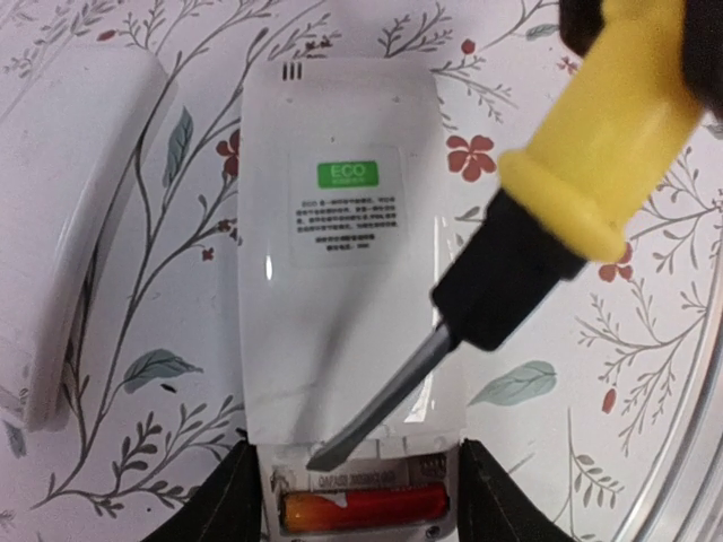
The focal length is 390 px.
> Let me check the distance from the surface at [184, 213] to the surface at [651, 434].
About 17.9 centimetres, straight-line.
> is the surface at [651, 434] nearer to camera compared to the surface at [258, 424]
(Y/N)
N
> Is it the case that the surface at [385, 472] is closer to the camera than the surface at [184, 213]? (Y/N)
Y
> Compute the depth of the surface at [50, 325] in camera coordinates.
Roughly 8.6 centimetres.
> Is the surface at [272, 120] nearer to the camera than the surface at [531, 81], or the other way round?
The nearer one is the surface at [272, 120].
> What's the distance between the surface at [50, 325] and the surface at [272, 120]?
Straight line: 8.7 centimetres.
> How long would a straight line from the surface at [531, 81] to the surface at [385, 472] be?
I'd say 14.0 centimetres.
